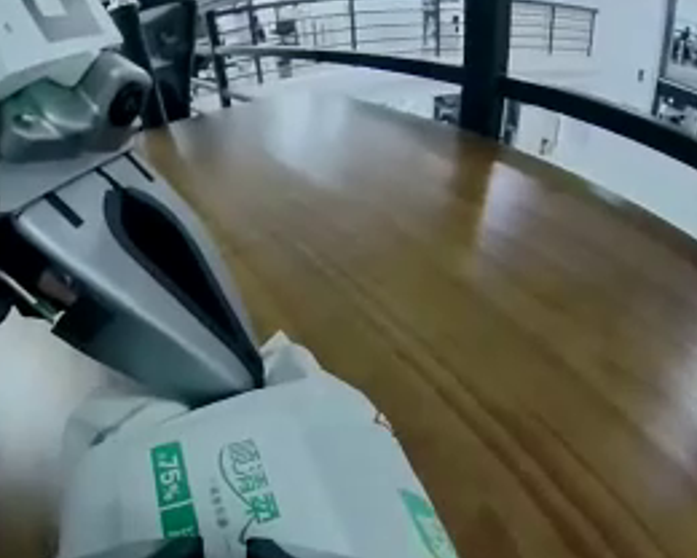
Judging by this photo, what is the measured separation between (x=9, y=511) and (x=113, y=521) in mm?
93

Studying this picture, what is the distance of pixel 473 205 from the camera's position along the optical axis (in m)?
0.371

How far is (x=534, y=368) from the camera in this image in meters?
0.218

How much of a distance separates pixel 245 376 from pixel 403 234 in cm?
21.1

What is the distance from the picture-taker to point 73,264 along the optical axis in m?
0.100

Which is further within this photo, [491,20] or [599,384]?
[491,20]

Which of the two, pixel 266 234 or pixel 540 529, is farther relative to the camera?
pixel 266 234

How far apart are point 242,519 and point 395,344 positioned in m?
0.142

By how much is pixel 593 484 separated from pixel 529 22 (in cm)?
643.6

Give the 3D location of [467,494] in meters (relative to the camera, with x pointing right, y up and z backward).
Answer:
(0.054, -0.087, -0.160)

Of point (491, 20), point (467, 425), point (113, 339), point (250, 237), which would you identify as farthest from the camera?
point (491, 20)

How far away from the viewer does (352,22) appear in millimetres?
4776

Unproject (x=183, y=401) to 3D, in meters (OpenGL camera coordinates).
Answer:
(-0.060, -0.045, -0.136)

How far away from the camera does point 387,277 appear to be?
282mm

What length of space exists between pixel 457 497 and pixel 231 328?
0.117 metres

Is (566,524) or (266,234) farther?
(266,234)

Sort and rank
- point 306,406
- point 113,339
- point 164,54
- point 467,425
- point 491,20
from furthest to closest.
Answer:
point 164,54 → point 491,20 → point 467,425 → point 306,406 → point 113,339

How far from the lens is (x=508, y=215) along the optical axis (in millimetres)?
356

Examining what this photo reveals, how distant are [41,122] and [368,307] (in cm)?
20.1

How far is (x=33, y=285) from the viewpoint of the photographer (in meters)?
0.104

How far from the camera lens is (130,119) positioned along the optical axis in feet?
0.458

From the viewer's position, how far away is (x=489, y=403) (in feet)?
0.653

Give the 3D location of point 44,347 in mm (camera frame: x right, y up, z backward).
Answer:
(-203, -42, -220)
